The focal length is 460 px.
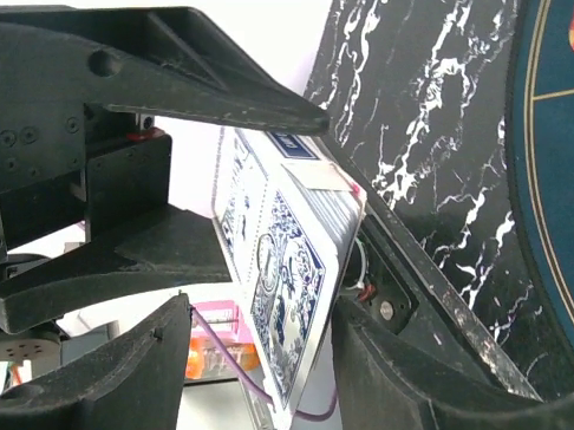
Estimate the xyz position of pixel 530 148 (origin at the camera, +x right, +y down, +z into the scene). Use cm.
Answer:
(17.6, -4.8, 34.5)

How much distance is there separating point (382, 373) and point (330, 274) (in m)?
0.035

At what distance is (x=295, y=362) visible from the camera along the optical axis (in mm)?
133

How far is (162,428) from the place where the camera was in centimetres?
10.5

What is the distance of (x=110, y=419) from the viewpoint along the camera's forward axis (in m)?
0.070

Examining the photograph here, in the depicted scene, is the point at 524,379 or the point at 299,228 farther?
the point at 524,379

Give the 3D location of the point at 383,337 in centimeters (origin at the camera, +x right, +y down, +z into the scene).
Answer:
(2.2, 2.8, 10.5)

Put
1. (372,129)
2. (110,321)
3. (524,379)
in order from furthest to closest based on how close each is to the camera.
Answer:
(372,129) > (110,321) > (524,379)

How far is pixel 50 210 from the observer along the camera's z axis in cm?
18.6

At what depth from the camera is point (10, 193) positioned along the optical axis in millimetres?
171

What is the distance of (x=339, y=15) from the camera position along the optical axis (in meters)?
0.588

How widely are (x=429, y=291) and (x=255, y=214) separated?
0.333 metres

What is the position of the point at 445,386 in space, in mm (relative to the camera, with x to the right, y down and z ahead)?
(26, 28, 75)

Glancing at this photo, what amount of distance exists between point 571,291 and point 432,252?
0.460 ft

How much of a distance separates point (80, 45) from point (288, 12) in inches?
22.04

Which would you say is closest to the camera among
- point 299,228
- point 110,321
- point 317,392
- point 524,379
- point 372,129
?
point 299,228

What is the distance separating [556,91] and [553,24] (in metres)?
0.046

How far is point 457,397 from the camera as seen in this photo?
0.068 m

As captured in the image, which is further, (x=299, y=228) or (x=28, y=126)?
(x=28, y=126)

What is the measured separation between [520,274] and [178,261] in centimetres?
27.7

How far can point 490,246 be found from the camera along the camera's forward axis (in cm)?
38.4

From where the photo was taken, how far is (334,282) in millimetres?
114

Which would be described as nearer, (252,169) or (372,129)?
(252,169)
